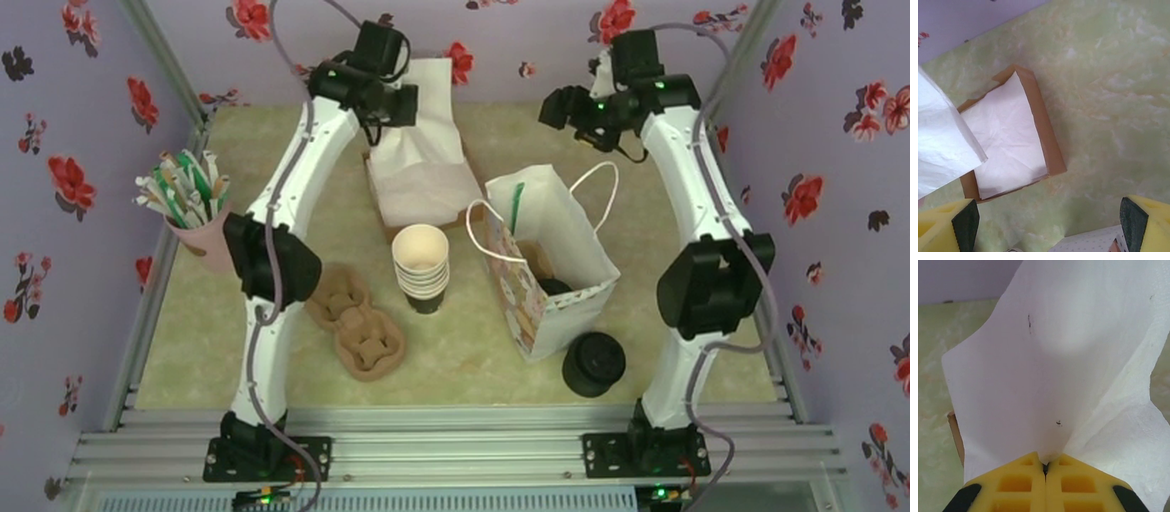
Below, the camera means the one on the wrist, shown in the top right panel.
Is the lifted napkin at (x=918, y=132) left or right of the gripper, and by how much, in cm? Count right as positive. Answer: -15.7
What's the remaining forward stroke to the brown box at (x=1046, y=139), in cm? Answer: 22.8
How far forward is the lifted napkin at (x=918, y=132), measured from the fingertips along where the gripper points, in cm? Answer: 15.2
